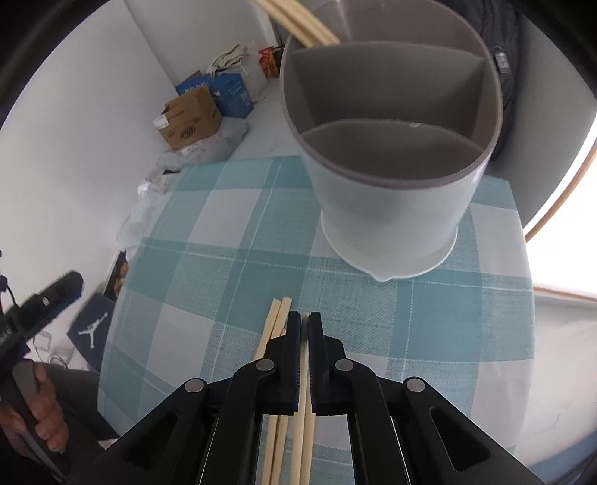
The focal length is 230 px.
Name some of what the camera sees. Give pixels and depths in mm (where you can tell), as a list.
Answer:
- grey holder (388,194)
- checked tablecloth (209,269): 213 mm

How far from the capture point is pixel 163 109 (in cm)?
82.7

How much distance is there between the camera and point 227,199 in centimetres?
24.9

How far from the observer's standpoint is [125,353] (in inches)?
7.47

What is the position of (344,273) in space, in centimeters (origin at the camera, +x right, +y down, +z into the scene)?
(3.1, 1.1, 18.1)

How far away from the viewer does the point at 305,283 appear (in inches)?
7.30

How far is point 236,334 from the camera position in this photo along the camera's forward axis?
0.179 metres

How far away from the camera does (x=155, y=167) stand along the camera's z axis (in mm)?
912

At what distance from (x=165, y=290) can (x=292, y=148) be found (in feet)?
2.831

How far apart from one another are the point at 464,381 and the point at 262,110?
1.441 meters

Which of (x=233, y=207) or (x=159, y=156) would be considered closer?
(x=233, y=207)

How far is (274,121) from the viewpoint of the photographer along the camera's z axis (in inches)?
40.99

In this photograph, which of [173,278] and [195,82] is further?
[195,82]

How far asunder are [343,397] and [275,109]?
4.557ft

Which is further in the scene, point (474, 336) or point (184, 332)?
point (184, 332)

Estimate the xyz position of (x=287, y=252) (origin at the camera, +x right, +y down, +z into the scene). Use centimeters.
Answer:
(-1.6, -0.6, 20.2)

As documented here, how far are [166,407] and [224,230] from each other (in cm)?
19.8

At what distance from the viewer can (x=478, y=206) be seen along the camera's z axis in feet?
0.570
